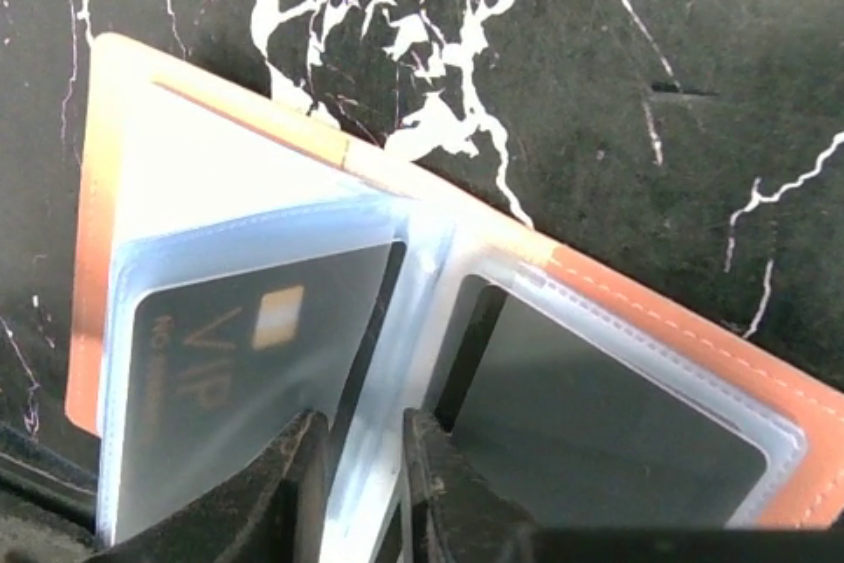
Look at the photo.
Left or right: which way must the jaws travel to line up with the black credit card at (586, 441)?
right
